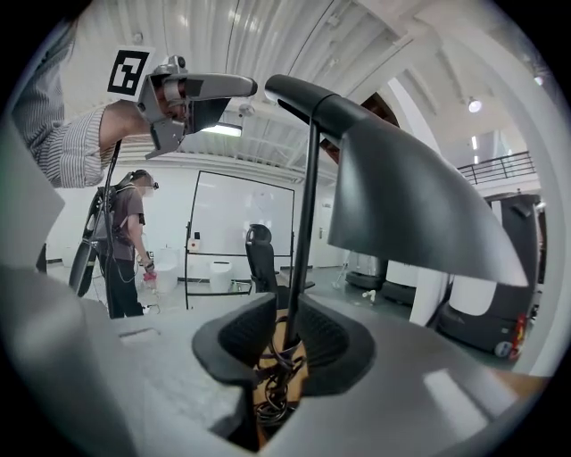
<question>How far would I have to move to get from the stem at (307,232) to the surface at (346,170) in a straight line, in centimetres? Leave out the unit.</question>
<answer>6</answer>
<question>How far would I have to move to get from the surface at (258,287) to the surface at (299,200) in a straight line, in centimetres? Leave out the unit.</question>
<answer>267</answer>
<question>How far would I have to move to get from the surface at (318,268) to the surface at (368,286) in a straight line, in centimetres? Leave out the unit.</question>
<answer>176</answer>
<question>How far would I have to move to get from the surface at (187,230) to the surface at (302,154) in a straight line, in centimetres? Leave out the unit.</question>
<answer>234</answer>
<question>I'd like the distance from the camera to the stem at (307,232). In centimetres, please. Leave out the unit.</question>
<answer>11</answer>
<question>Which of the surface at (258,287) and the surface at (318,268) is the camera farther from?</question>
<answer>surface at (318,268)</answer>
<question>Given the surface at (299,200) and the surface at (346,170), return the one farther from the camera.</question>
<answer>surface at (299,200)</answer>
